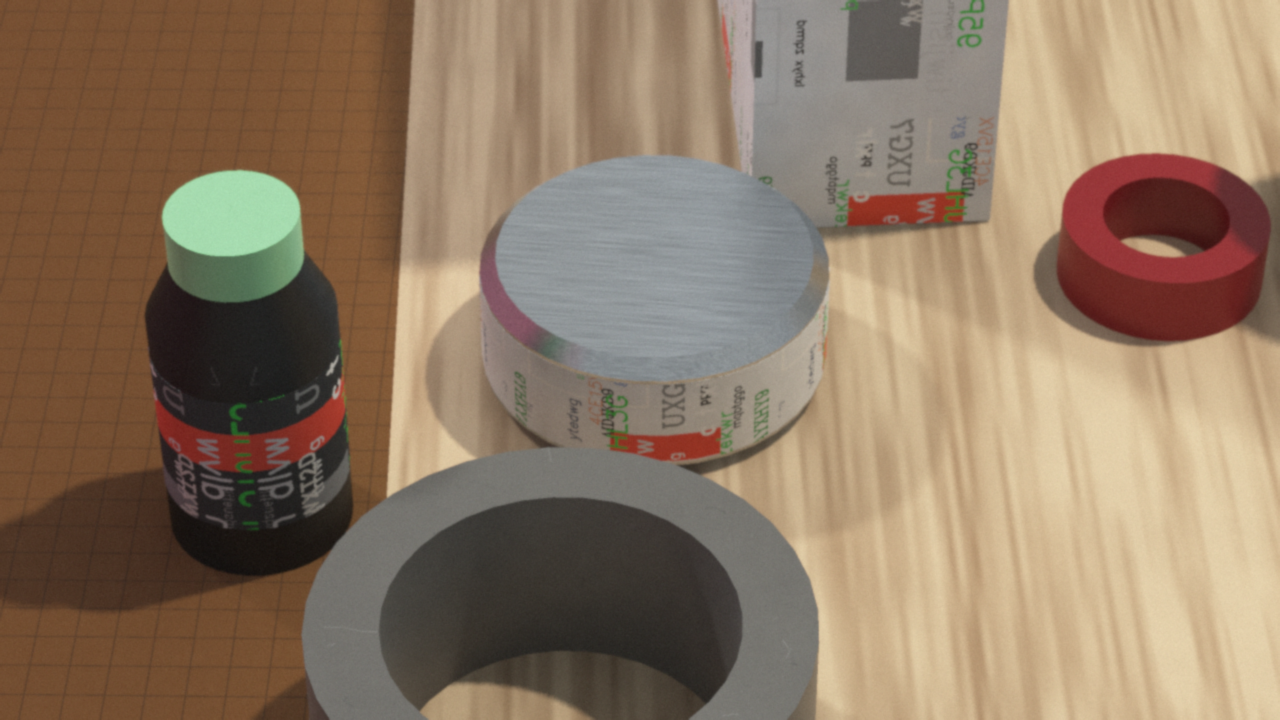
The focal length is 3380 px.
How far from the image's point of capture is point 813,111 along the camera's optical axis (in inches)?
33.61

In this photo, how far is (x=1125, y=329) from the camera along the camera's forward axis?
846mm

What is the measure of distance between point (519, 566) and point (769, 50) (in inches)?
6.52

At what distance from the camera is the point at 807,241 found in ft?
2.69

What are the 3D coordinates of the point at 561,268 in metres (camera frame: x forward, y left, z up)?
(0.812, 0.019, 0.022)

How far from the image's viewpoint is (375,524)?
0.73 metres

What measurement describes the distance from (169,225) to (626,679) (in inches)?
5.65

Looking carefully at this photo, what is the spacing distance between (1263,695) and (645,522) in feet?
0.48

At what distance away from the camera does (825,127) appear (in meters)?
0.86

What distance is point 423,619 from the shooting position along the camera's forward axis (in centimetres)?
73.6

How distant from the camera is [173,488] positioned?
0.78 meters

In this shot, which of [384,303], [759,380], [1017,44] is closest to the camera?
[759,380]

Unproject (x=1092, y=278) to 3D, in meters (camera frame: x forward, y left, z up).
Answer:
(0.844, -0.113, 0.020)

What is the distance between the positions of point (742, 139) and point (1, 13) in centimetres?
22.0

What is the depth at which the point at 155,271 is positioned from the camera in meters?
0.87

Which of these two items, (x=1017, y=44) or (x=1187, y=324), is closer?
(x=1187, y=324)

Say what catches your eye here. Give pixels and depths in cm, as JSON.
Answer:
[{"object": "can", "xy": [654, 309], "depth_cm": 80.1}, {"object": "bottle", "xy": [248, 380], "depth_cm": 74.4}]
